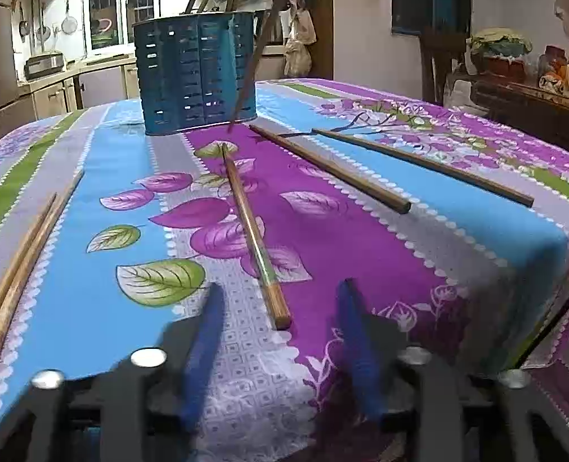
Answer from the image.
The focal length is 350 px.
Query: camera to point (326,14) distance pls
In centimetres, please.
Result: 130.4 cm
Query: camera to point (460,63) distance pls
In centimetres, please.
Result: 166.1 cm
Query: camera to point (309,285) distance pls
In centimetres, please.
Result: 14.9 cm
Query: camera to point (81,330) distance pls
In centimetres, please.
Result: 12.4 cm
Query: camera to point (472,359) distance pls
In centimetres, please.
Result: 14.0 cm
Query: camera to point (352,235) distance pls
In centimetres, please.
Result: 18.3 cm
Query: How far off is point (126,109) from whoever took this picture, in centimetres?
Result: 56.1 cm
